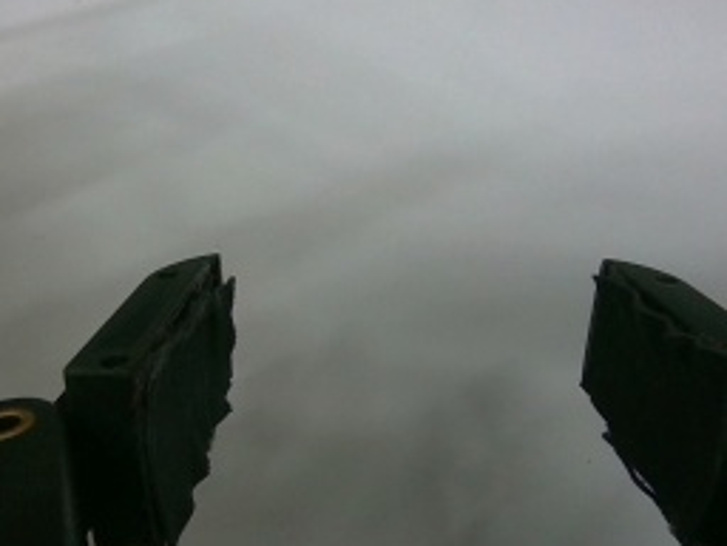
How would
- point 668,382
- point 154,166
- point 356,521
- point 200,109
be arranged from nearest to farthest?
point 668,382 → point 356,521 → point 154,166 → point 200,109

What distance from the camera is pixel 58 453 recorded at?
6.0 cm

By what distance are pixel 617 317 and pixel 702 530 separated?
0.104 ft

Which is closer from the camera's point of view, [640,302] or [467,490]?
[640,302]

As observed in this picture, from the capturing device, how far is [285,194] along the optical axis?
0.241m

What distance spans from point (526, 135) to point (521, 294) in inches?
3.73

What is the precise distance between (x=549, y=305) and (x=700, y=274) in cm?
6.0

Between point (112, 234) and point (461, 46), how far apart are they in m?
0.205

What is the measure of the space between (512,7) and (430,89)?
105mm

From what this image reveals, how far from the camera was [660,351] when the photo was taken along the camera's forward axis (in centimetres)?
8.5

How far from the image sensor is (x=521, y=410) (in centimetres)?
18.2

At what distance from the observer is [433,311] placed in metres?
0.205

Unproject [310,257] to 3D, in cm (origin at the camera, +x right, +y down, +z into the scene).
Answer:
(-1.9, -0.5, 21.9)

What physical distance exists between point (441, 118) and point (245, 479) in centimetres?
18.3

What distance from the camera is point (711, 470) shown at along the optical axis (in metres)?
0.075

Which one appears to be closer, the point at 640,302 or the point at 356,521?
the point at 640,302

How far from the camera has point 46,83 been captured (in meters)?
0.286

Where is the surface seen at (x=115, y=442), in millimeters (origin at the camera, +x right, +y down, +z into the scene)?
(-28, 19, 68)

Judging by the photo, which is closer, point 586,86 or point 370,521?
point 370,521

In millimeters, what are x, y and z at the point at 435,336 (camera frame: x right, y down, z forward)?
(23, 21, 198)

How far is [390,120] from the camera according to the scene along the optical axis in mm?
277

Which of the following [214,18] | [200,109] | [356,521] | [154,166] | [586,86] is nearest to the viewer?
[356,521]

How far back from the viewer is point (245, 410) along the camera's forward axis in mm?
177
